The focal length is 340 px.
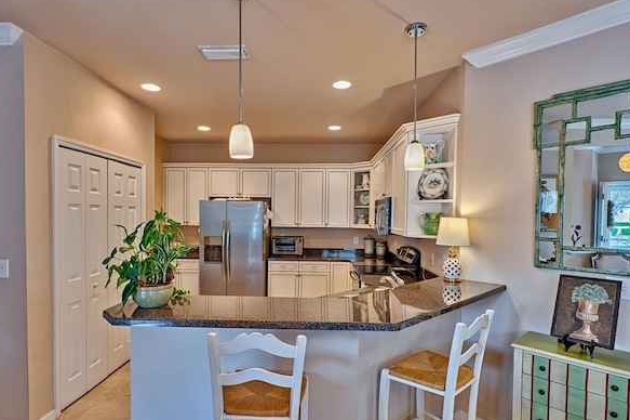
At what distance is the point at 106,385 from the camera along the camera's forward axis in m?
2.77

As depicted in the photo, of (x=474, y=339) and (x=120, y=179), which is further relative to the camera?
(x=120, y=179)

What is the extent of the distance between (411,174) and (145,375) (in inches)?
91.5

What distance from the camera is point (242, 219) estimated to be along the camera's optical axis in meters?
4.37

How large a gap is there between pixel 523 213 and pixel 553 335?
2.39ft

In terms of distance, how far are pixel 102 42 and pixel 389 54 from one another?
6.22 feet

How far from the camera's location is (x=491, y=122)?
2.37 m

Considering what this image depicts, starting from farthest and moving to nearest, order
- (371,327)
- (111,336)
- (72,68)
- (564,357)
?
(111,336) → (72,68) → (564,357) → (371,327)

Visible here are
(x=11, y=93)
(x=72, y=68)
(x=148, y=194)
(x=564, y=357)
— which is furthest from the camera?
(x=148, y=194)

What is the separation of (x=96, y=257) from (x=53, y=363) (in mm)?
805

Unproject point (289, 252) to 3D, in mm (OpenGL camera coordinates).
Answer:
(-390, -639, -5114)

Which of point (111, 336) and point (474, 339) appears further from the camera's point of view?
point (111, 336)

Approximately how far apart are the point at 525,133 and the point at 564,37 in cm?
55

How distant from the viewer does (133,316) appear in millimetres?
1462

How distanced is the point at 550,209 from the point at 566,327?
0.67 meters

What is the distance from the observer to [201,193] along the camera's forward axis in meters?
5.01

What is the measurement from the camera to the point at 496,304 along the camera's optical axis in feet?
7.54

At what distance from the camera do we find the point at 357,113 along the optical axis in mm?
3736

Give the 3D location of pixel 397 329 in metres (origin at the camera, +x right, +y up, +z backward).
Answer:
(0.35, -0.51, -1.46)

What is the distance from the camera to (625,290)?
1.84 meters

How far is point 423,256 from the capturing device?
3.51 meters

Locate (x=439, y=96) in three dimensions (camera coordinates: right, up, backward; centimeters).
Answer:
(108, 98, -303)

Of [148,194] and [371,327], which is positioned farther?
[148,194]
